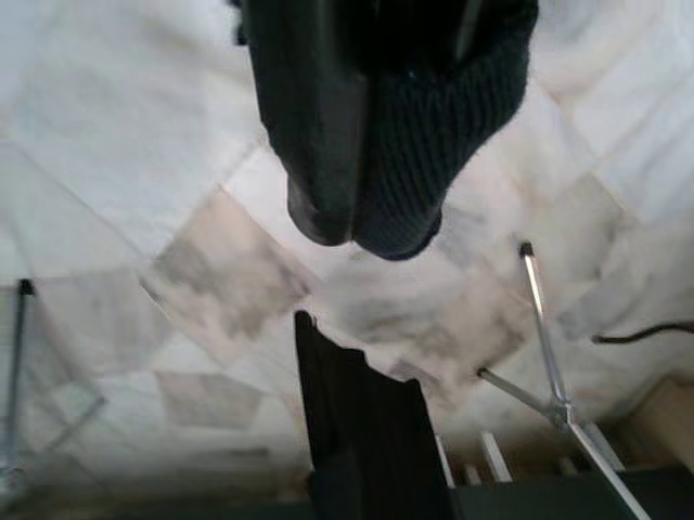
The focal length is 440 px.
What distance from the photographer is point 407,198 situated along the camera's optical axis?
62 millimetres

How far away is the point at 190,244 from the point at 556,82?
75.0 centimetres

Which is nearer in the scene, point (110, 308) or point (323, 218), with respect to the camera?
point (323, 218)

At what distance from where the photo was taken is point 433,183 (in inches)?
2.36

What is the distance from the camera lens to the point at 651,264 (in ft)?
2.786

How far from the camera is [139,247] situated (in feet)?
2.819

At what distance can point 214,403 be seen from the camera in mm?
826

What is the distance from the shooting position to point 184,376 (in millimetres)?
849

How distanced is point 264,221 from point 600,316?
2.200ft

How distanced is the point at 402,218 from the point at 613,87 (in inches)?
36.99

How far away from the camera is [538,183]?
911 millimetres

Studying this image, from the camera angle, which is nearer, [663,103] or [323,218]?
[323,218]

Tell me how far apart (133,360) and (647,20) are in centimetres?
112.9

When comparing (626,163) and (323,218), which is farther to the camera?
(626,163)

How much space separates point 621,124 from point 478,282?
415 mm

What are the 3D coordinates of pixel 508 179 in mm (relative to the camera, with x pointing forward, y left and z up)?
(880, -320, 146)

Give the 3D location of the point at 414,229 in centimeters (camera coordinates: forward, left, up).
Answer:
(6.9, -1.1, 0.4)

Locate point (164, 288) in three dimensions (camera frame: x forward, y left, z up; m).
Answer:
(0.920, 0.386, -0.077)

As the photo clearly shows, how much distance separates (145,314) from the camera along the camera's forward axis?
0.924m

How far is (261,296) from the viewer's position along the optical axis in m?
0.896

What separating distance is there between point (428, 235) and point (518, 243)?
2.859ft
